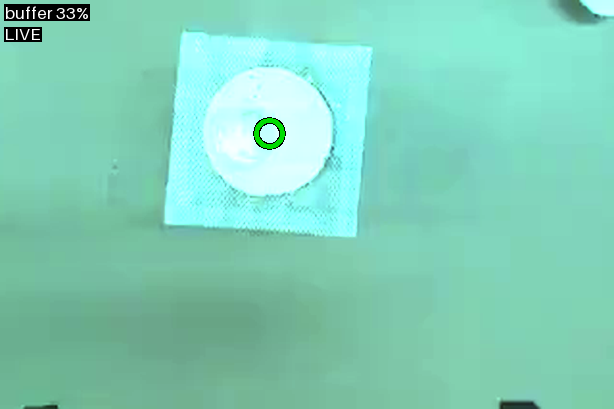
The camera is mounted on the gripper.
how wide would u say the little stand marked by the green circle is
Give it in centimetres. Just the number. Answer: 8.4
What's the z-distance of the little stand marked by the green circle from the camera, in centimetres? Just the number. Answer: 47.7
